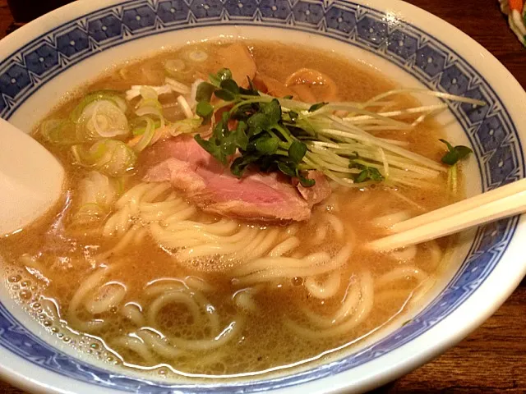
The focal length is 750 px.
The sliced green onion at pixel (106, 157), length end to end (inches)? Leave out the unit.
Answer: 1.0
Checking: how far is the sliced green onion at pixel (106, 157) from my camera right now (inches)? Leave out the unit.
Answer: 11.0
How long is the green sprout leaf at pixel (454, 153) physically (inches)? Leave out the unit.
Answer: 0.4
distance camera the green sprout leaf at pixel (454, 153)
Answer in inches. Leave out the unit.
Answer: 10.4
